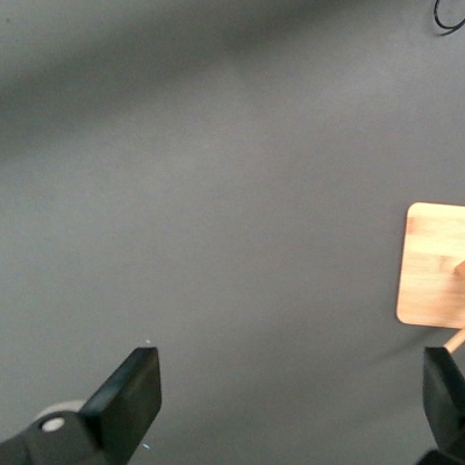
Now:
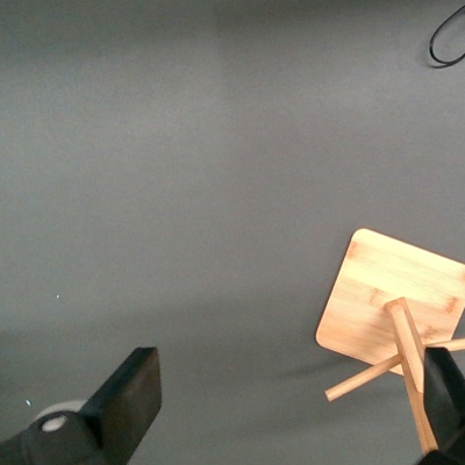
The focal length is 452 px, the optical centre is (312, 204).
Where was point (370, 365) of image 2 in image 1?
[457, 329]
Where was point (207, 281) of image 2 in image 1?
[282, 291]
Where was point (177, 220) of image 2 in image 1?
[239, 241]
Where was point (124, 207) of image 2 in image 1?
[188, 242]
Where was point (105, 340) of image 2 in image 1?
[201, 370]
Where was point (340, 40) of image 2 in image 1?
[347, 33]
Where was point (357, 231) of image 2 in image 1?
[411, 207]
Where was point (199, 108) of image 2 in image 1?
[233, 132]
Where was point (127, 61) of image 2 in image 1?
[156, 107]
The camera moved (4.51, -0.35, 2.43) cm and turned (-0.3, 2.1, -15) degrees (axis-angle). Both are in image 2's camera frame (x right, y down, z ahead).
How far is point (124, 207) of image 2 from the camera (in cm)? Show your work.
Same point in image 1: (188, 242)
Lens distortion: small
Without the rotation = (188, 242) rotated by (0.3, -2.1, 15) degrees = (165, 204)
Parallax in x = 165 - 124 = 41 px
Pixels from centre = 165 - 312 = -147 px
Depth = (focal length * move right - pixels from centre * move ahead) / parallax = (452 * 4.51 - (-147) * 2.43) / 41 = (2038.52 - (-357.21)) / 41 = 2395.73 / 41 = 58.4 cm
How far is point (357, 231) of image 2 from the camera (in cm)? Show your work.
Same point in image 1: (411, 207)
Lens distortion: small
Without the rotation = (411, 207) rotated by (0.3, -2.1, 15) degrees = (390, 228)
Parallax in x = 390 - 357 = 33 px
Pixels from centre = 390 - 312 = 78 px
Depth = (focal length * move right - pixels from centre * move ahead) / parallax = (452 * 4.51 - 78 * 2.43) / 33 = (2038.52 - 189.54) / 33 = 1848.98 / 33 = 56.0 cm
